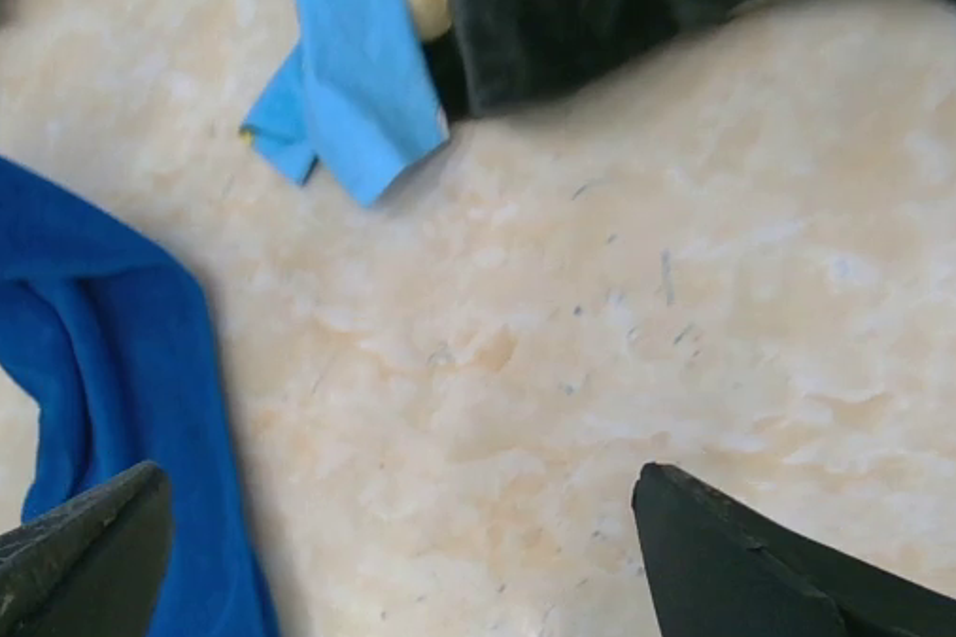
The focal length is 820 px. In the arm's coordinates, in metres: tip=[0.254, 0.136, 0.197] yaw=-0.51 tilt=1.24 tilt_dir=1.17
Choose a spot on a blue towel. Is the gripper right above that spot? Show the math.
Blue towel: at (48, 286)
Going straight down, the gripper lands at: (561, 580)
Error right in the image: about -0.232 m
Error up in the image: about 0.138 m
Image right, in the arm's axes = (cos(yaw), sin(yaw)) = (cos(-0.51), sin(-0.51)) = (0.873, -0.488)
Image up, in the arm's axes = (-sin(yaw), cos(yaw)) = (0.488, 0.873)
Move = error right * image right + error up * image up = -0.232 * (0.873, -0.488) + 0.138 * (0.488, 0.873) = (-0.135, 0.234) m
Goal = tip + move = (0.254, 0.136) + (-0.135, 0.234) = (0.119, 0.370) m
Distance to move = sqrt((-0.135)^2 + 0.234^2) = 0.270 m
Lined up (within 0.02 m)? 0.270 >= 0.02, so no
